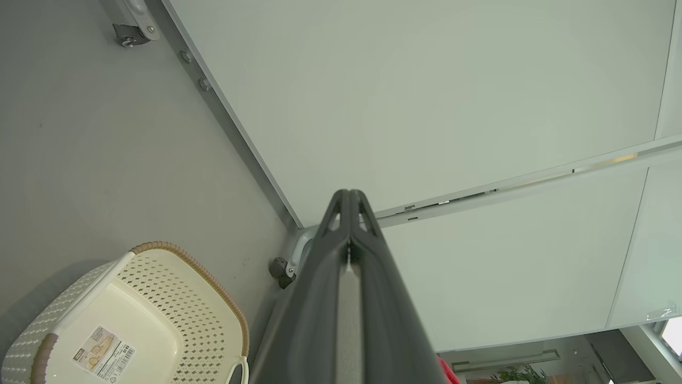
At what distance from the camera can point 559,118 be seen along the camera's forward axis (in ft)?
2.269

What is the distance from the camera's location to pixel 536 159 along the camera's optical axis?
2.501 feet

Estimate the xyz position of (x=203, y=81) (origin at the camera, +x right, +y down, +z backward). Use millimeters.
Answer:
(-419, -310, -787)

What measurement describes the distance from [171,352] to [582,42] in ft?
3.697

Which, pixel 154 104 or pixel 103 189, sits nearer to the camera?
pixel 103 189

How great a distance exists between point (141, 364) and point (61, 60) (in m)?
0.564

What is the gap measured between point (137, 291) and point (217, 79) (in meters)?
0.566

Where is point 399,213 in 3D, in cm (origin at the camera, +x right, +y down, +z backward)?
(20.8, 10.7, -91.9)

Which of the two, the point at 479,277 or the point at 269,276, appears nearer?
the point at 269,276

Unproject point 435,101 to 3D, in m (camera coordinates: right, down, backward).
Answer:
(0.257, -0.221, -0.706)

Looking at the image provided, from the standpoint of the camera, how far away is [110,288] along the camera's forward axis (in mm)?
413

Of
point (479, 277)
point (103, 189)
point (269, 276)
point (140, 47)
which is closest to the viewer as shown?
point (103, 189)

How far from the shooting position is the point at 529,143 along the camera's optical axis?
2.422 ft

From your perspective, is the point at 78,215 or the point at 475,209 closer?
the point at 78,215

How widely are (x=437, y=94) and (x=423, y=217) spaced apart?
420 millimetres

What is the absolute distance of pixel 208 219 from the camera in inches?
26.38

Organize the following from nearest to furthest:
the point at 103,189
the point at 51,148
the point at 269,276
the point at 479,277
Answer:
the point at 51,148, the point at 103,189, the point at 269,276, the point at 479,277

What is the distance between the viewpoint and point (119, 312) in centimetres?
42.2

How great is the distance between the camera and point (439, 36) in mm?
623

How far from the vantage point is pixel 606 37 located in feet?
1.887

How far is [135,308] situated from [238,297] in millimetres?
277

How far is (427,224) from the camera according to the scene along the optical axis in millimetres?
924

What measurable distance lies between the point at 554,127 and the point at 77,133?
3.618ft
